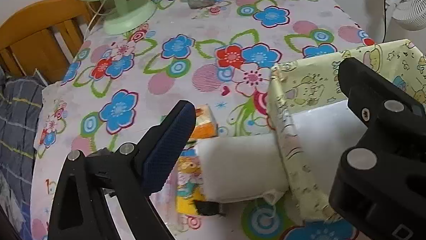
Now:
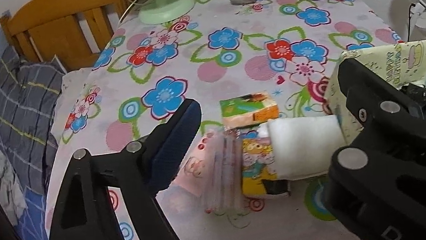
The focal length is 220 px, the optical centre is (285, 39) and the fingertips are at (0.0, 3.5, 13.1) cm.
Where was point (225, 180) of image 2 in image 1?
[161, 197]
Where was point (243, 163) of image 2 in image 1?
[178, 182]
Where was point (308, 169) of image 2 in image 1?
[238, 192]
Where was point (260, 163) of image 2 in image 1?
[192, 183]
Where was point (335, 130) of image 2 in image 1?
[271, 150]
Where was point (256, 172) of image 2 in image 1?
[188, 192]
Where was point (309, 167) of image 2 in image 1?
[240, 190]
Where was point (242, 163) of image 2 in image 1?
[176, 181]
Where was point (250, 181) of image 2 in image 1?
[182, 200]
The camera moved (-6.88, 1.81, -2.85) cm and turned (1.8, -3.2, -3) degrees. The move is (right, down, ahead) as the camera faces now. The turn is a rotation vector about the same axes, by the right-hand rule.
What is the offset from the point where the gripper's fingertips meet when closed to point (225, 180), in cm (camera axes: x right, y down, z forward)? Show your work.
In image 1: (161, 197)
Lens distortion: too large to triangulate
Depth ≈ 19.6 cm
Right of the camera ≈ -6.5 cm
Down from the camera ≈ 15.2 cm
From the fingertips = (right, down, depth) - fingertips = (-6.5, 15.2, 19.6) - (0.0, 3.5, 13.1) = (-6.5, 11.7, 6.5) cm
Would closing now pinch that exact spot? no
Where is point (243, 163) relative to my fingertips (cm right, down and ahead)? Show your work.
In image 1: (178, 182)
Lens distortion: too large to triangulate
Depth ≈ 21.3 cm
Right of the camera ≈ -4.6 cm
Down from the camera ≈ 13.7 cm
From the fingertips = (right, down, depth) - fingertips = (-4.6, 13.7, 21.3) - (0.0, 3.5, 13.1) = (-4.6, 10.2, 8.2) cm
Would closing now pinch that exact spot? no
